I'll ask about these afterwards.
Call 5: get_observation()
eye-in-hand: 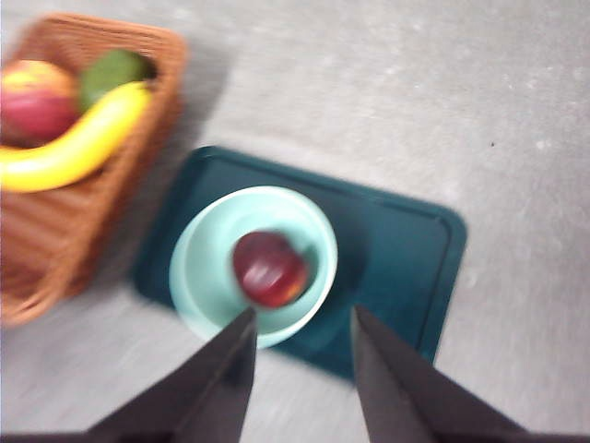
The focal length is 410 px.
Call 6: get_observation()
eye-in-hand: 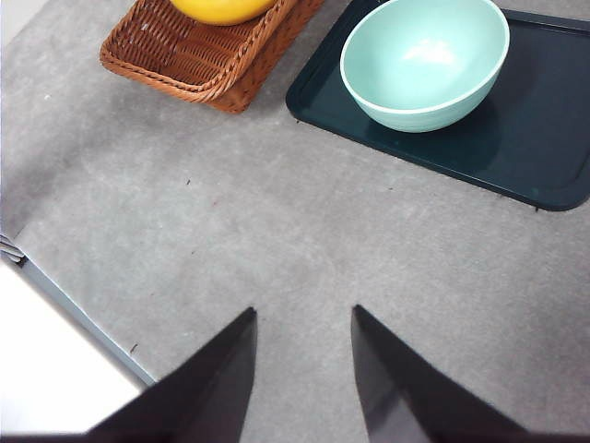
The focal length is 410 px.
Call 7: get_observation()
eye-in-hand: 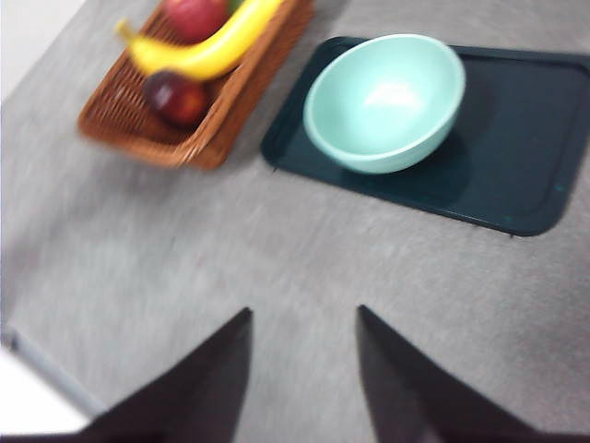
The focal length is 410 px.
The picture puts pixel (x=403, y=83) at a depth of 36.5 cm.
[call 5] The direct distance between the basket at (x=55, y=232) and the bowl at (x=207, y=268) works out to 18.0 cm.
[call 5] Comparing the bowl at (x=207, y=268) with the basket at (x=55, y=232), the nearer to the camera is the bowl.
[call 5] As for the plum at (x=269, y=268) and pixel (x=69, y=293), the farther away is pixel (x=69, y=293).
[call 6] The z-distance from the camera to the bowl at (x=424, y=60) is 36.0 cm.
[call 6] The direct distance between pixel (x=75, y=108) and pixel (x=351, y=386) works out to 47.6 cm.
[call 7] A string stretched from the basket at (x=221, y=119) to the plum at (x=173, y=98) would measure 7.4 cm.
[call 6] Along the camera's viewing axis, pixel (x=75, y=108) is 52.7 cm out.
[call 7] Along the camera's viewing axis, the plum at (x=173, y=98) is 42.2 cm out.
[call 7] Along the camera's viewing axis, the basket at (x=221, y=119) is 38.4 cm out.
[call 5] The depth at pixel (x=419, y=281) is 33.4 cm.
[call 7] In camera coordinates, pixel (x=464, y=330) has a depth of 28.1 cm.
